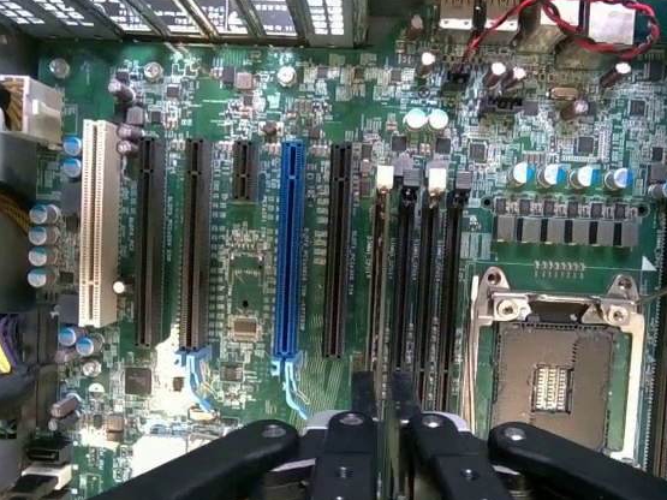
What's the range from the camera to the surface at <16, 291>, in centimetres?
The camera is 20.6 centimetres from the surface at <16, 291>.

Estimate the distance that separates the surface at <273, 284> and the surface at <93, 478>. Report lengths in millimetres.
Roughly 121 millimetres in a straight line.

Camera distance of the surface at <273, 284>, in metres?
0.207 metres or so.

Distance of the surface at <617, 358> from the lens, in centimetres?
That's 20.1 centimetres.

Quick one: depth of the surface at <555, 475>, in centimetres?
It's about 8.9 centimetres away.

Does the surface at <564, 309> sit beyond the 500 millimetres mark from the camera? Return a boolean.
False

